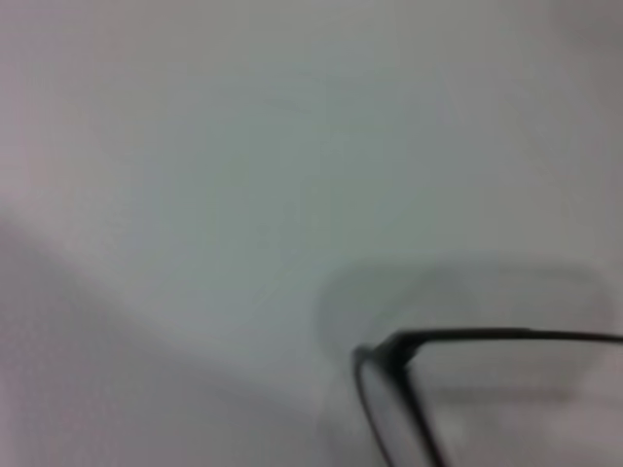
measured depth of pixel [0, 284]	15.8 centimeters.
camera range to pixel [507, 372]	19.7 centimeters.
